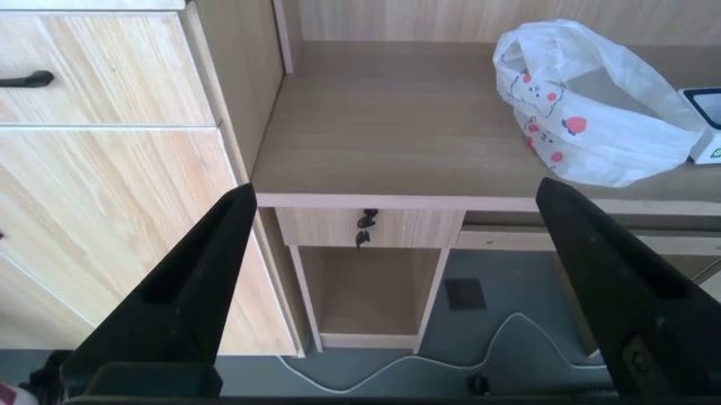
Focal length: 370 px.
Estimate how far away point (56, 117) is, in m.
0.428
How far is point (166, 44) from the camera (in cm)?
36.3
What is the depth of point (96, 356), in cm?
7.0
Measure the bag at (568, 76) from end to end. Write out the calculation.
True span ≈ 31.7 cm
Endpoints: (523, 23), (650, 175)
Span in the image = √((650 − 523)² + (175 − 23)²) = 198 px
